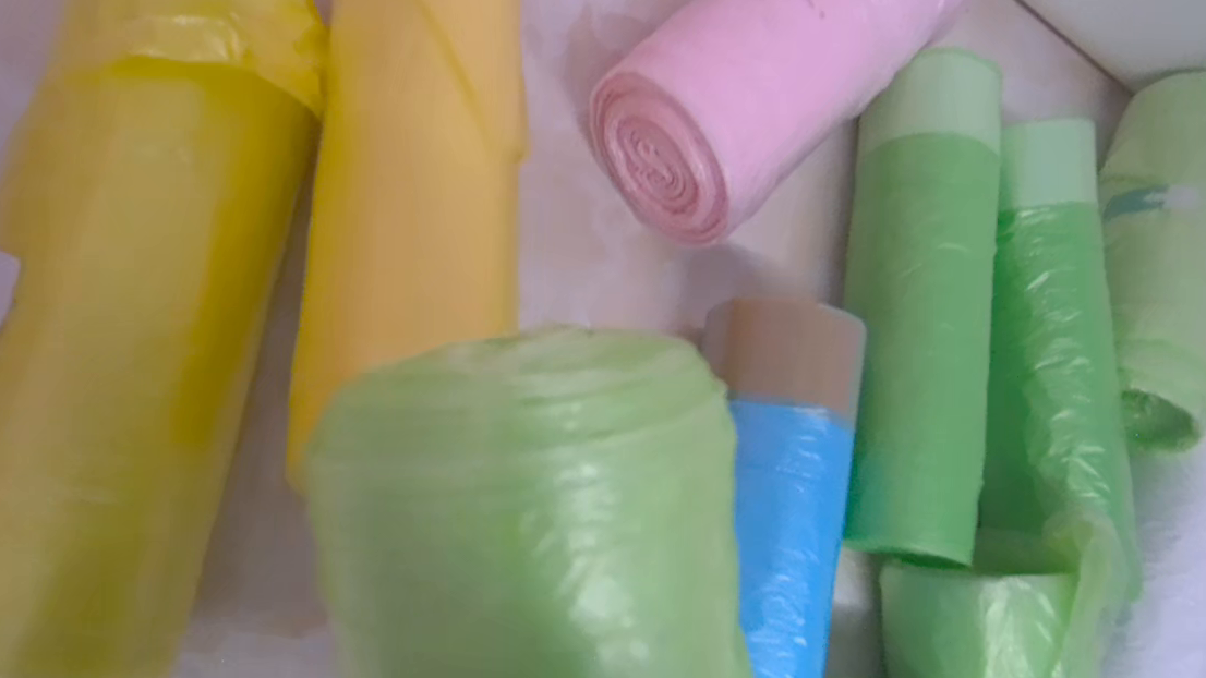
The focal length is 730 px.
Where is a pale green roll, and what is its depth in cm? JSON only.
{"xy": [1188, 146], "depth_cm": 26.4}
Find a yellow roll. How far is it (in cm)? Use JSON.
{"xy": [46, 546], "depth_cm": 12.1}
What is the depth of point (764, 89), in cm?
18.3
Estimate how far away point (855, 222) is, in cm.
23.4
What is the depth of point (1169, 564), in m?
0.239
